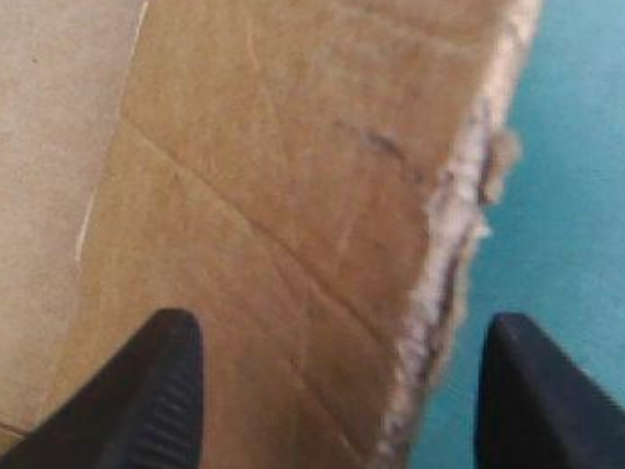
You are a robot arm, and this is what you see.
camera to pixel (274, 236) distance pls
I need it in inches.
It's roughly 5.4 in from the lens.

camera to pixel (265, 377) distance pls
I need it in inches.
It's roughly 5.3 in from the lens.

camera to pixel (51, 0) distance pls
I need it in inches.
It's roughly 8.3 in from the lens.

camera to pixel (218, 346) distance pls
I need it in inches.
It's roughly 5.9 in from the lens.

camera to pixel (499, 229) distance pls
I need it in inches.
It's roughly 8.3 in from the lens.

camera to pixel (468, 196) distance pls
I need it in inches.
It's roughly 4.0 in from the lens.

